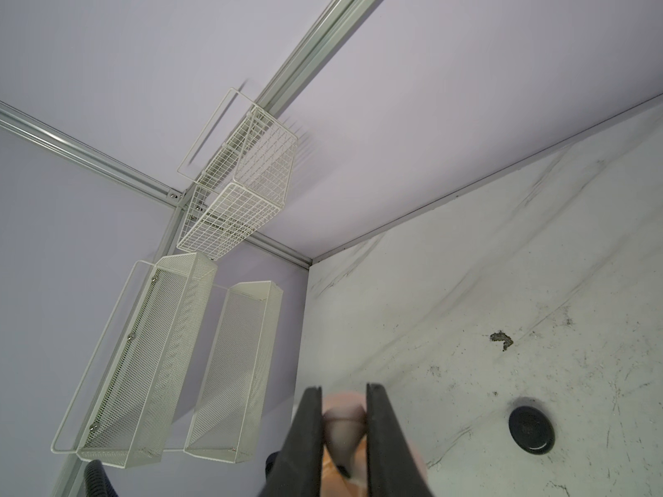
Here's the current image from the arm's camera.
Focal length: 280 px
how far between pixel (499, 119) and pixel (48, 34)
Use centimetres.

around 70.2cm

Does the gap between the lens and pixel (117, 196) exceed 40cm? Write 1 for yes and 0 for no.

1

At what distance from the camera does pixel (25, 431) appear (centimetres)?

around 46.7cm

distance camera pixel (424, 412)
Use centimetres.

around 47.2cm

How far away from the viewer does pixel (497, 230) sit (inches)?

around 19.0in

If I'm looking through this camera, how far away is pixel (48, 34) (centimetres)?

around 41.7cm

